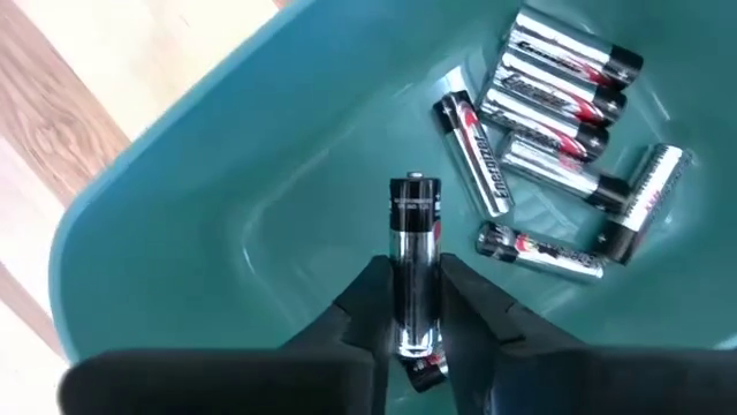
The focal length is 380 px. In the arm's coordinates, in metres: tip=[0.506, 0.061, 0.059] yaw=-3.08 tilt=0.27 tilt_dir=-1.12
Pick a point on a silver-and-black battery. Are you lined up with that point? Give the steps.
Silver-and-black battery: at (412, 189)
Spot straight below the gripper: (407, 274)
Gap right in the picture ~ 0.002 m
Gap up in the picture ~ 0.025 m
Picture right, in the arm's axes = (cos(yaw), sin(yaw)) = (cos(-3.08), sin(-3.08)) = (-0.998, -0.062)
Picture up, in the arm's axes = (-sin(yaw), cos(yaw)) = (0.062, -0.998)
Move = gap right * picture right + gap up * picture up = 0.002 * (-0.998, -0.062) + 0.025 * (0.062, -0.998) = (0.000, -0.025) m
Goal = tip + move = (0.506, 0.061) + (0.000, -0.025) = (0.506, 0.036) m
Length of the move = sqrt(0.000**2 + (-0.025)**2) = 0.025 m
Lined up (within 0.02 m)? 0.025 >= 0.02, so no
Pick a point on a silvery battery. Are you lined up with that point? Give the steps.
Silvery battery: at (551, 40)
Spot straight below the gripper: (407, 274)
Gap right in the picture ~ 0.052 m
Gap up in the picture ~ 0.078 m
Picture right, in the arm's axes = (cos(yaw), sin(yaw)) = (cos(-3.08), sin(-3.08)) = (-0.998, -0.062)
Picture up, in the arm's axes = (-sin(yaw), cos(yaw)) = (0.062, -0.998)
Move = gap right * picture right + gap up * picture up = 0.052 * (-0.998, -0.062) + 0.078 * (0.062, -0.998) = (-0.047, -0.081) m
Goal = tip + move = (0.506, 0.061) + (-0.047, -0.081) = (0.459, -0.020) m
Length of the move = sqrt((-0.047)**2 + (-0.081)**2) = 0.094 m
Lined up (within 0.02 m)? 0.094 >= 0.02, so no
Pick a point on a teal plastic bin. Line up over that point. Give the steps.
Teal plastic bin: at (226, 228)
Spot straight below the gripper: (407, 274)
Gap right in the picture ~ -0.075 m
Gap up in the picture ~ 0.006 m
Picture right, in the arm's axes = (cos(yaw), sin(yaw)) = (cos(-3.08), sin(-3.08)) = (-0.998, -0.062)
Picture up, in the arm's axes = (-sin(yaw), cos(yaw)) = (0.062, -0.998)
Move = gap right * picture right + gap up * picture up = -0.075 * (-0.998, -0.062) + 0.006 * (0.062, -0.998) = (0.075, -0.001) m
Goal = tip + move = (0.506, 0.061) + (0.075, -0.001) = (0.581, 0.060) m
Length of the move = sqrt(0.075**2 + (-0.001)**2) = 0.075 m
Lined up to begin with (within 0.02 m)? 0.075 >= 0.02, so no
